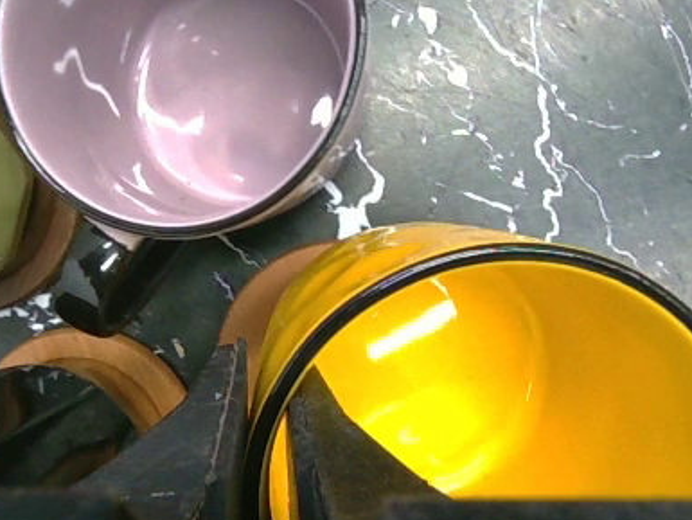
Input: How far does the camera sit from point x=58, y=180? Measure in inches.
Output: 6.3
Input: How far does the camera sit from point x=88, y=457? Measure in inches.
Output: 7.6
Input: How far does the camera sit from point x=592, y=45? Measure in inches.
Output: 9.7
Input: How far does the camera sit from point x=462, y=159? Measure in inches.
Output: 9.9
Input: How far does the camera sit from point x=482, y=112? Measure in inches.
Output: 9.8
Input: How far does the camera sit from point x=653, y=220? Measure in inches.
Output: 9.9
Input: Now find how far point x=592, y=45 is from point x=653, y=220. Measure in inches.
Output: 2.5
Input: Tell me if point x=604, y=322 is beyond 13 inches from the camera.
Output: No.
